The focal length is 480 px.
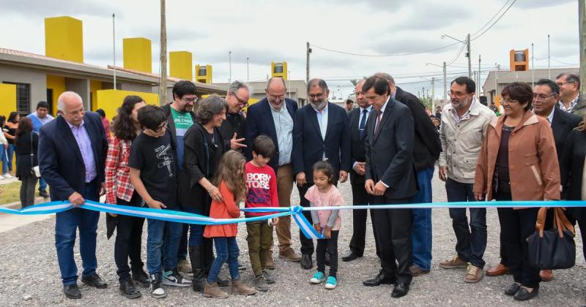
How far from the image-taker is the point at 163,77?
66.6 ft

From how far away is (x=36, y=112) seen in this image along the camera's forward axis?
10.7 metres

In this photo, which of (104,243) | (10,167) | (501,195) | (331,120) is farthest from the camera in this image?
(10,167)

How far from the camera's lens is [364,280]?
16.8ft

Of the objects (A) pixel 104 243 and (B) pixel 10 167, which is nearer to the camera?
(A) pixel 104 243

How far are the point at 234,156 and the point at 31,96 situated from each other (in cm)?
1662

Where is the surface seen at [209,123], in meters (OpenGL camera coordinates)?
(-0.83, 0.30, -4.79)

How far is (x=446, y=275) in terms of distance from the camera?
207 inches

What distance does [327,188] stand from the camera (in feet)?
16.9

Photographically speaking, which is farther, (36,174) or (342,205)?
(36,174)

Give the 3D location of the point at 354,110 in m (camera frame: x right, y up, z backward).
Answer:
(0.79, 0.55, -6.16)

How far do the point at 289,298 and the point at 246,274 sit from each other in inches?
36.2

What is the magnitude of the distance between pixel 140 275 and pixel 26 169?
17.5 ft

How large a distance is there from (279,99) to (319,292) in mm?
2241

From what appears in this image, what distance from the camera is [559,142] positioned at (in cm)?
491

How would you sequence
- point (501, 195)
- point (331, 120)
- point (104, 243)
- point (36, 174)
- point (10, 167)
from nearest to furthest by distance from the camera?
point (501, 195), point (331, 120), point (104, 243), point (36, 174), point (10, 167)

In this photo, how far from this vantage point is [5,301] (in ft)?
15.2

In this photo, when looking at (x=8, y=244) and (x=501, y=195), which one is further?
(x=8, y=244)

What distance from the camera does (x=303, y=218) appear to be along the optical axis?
4895 mm

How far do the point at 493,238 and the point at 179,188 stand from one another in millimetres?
4436

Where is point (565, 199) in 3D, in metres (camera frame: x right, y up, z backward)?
(2.63, -0.44, -4.62)

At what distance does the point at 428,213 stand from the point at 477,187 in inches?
28.9

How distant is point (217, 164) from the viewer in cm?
492
